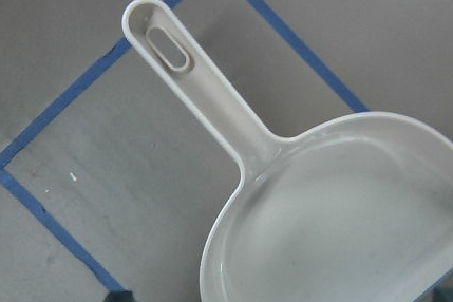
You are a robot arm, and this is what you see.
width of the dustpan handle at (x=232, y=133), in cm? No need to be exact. 3
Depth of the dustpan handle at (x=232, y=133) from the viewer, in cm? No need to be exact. 35
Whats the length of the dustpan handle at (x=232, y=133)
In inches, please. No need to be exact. 6
